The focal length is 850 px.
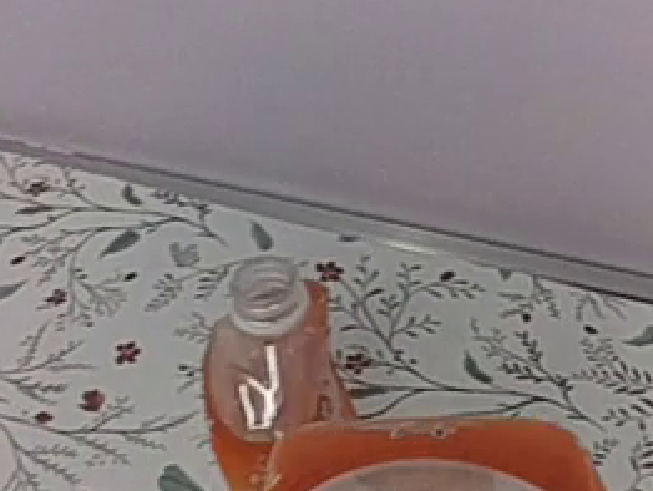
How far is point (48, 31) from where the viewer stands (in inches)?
22.87

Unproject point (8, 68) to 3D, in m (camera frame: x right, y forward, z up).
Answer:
(-0.248, 0.618, 0.133)

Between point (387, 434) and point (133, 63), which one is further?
point (133, 63)

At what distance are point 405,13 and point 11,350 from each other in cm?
32.9

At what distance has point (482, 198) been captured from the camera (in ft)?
1.905

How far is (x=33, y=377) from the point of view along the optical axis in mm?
518

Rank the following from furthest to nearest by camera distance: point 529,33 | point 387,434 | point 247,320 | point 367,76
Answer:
point 367,76 → point 529,33 → point 247,320 → point 387,434

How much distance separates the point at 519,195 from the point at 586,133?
0.073 metres

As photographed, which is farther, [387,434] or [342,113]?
[342,113]

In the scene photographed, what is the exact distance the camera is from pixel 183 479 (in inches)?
18.68

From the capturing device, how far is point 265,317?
32.3 centimetres

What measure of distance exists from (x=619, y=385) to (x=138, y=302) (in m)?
0.319

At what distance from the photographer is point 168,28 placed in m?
0.548

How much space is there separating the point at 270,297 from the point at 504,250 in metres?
0.305

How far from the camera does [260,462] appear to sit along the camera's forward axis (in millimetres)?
336

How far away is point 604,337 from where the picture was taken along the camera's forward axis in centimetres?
53.9

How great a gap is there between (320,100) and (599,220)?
208 mm

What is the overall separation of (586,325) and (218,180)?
0.959 ft

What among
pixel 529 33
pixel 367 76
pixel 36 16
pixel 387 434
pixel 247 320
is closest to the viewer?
pixel 387 434

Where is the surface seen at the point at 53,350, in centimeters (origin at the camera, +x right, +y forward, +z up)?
(-17.8, 53.2, -6.7)

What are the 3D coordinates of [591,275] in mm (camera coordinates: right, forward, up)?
(186, 576, -21)

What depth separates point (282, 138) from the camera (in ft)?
1.945

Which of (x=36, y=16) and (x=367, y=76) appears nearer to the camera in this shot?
(x=367, y=76)
